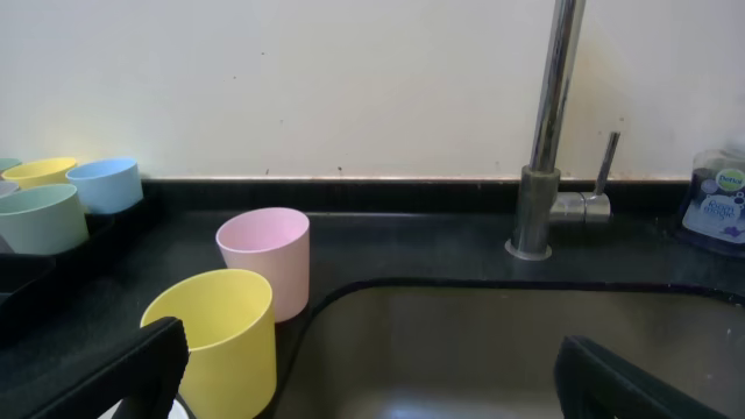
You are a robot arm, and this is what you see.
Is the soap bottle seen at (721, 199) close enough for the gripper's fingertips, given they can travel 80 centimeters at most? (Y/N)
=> Y.
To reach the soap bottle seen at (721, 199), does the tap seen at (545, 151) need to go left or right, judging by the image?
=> Right.
